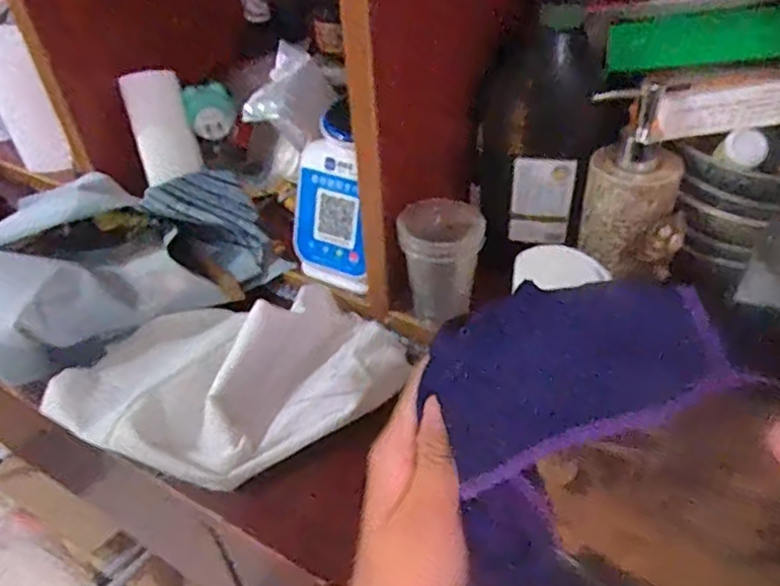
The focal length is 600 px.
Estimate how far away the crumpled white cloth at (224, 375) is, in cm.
45.2
